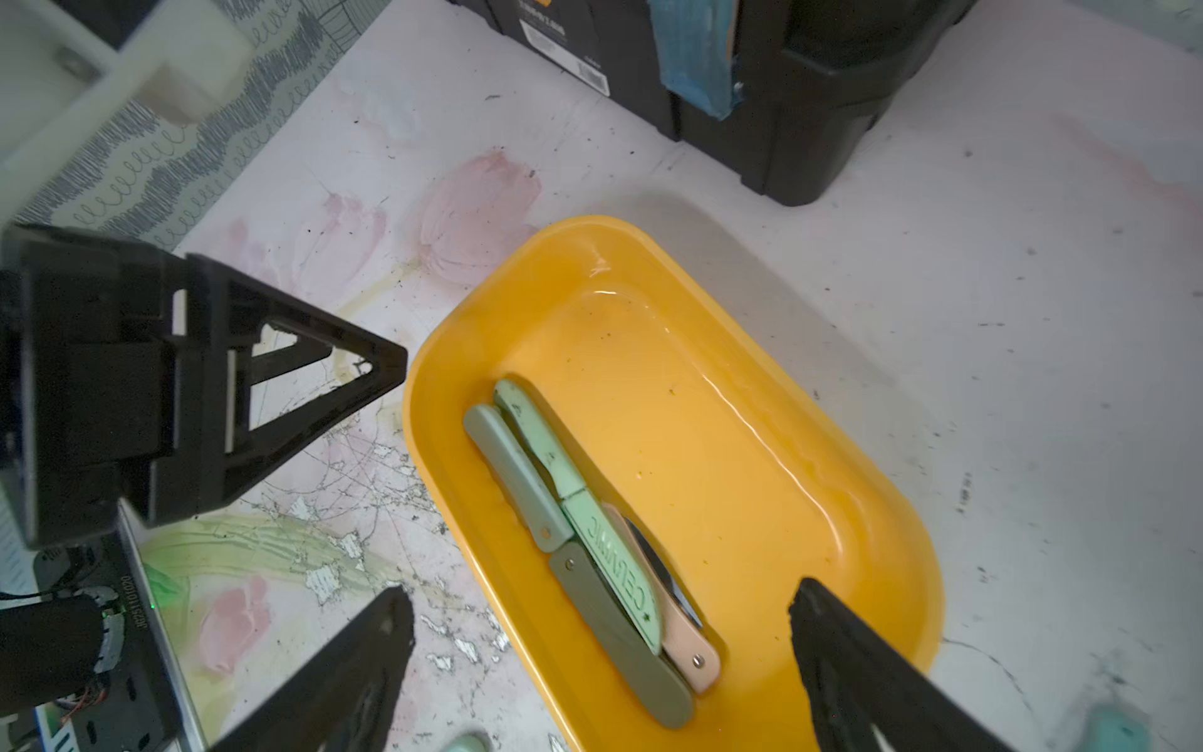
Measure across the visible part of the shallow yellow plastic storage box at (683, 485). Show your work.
Real size ≈ 16.2 cm
Opposite edges: (498, 617), (808, 397)
Apparent size = sqrt((808 - 498)^2 + (617 - 397)^2) = 380 px
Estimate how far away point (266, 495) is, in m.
0.318
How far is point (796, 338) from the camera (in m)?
0.247
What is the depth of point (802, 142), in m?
0.205
